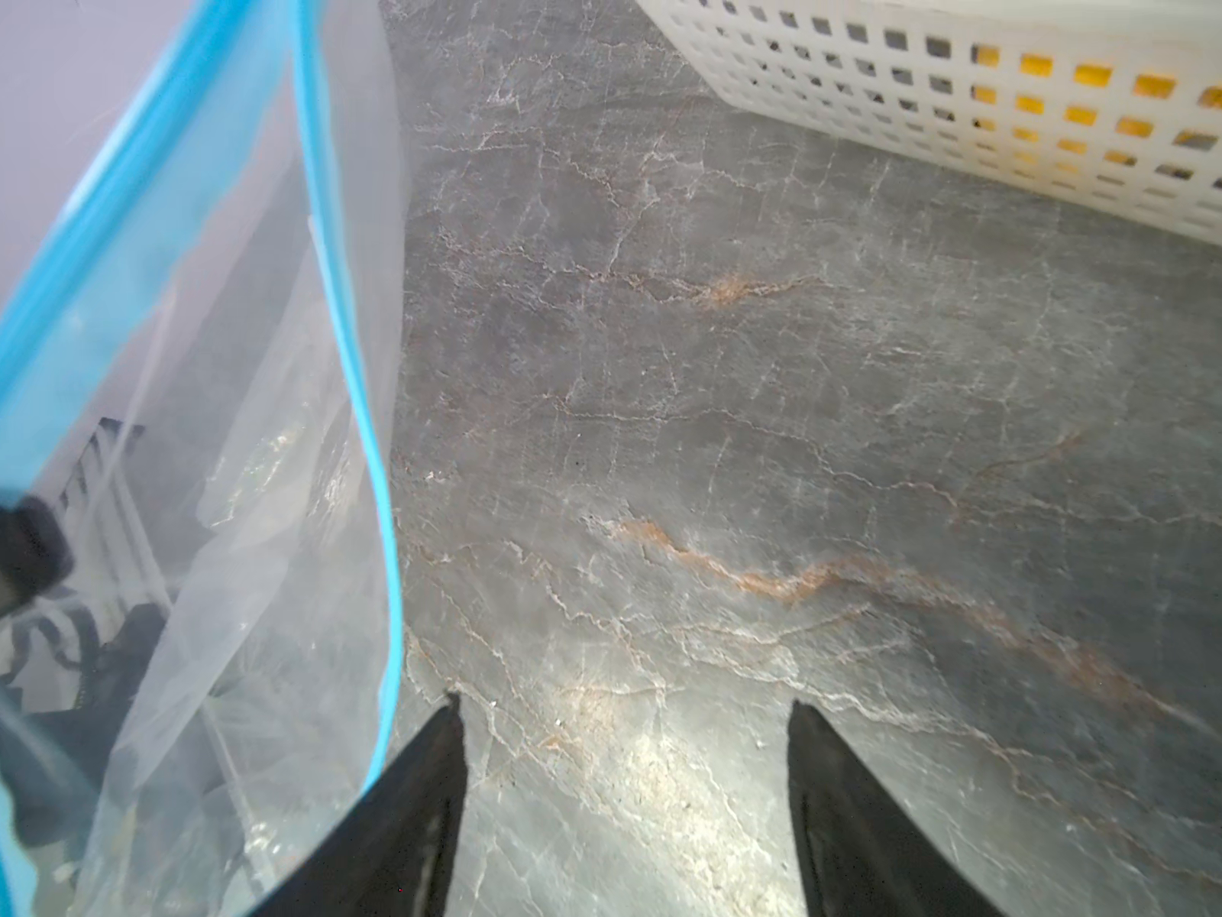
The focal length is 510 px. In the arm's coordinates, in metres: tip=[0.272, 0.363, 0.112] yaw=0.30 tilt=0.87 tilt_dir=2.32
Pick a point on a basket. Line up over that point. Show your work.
Basket: at (995, 119)
Spot straight below the gripper: (752, 672)
Offset right in the image: about 0.088 m
Offset up in the image: about 0.137 m
Image right, in the arm's axes = (cos(yaw), sin(yaw)) = (cos(0.30), sin(0.30)) = (0.955, 0.296)
Image up, in the arm's axes = (-sin(yaw), cos(yaw)) = (-0.296, 0.955)
Move = offset right * image right + offset up * image up = 0.088 * (0.955, 0.296) + 0.137 * (-0.296, 0.955) = (0.043, 0.157) m
Target = tip + move = (0.272, 0.363) + (0.043, 0.157) = (0.315, 0.520) m
Length of the move = sqrt(0.043^2 + 0.157^2) = 0.163 m
Already lined up (within 0.02 m)? 0.163 >= 0.02, so no
